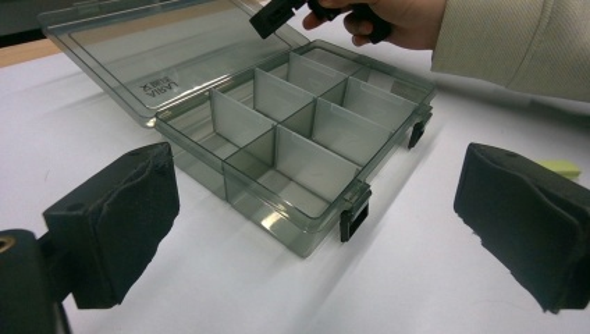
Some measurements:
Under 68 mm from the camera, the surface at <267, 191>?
no

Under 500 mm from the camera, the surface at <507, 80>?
yes

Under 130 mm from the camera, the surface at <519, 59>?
no

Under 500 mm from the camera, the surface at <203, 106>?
yes

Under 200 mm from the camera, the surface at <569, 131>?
no

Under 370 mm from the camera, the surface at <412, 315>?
yes

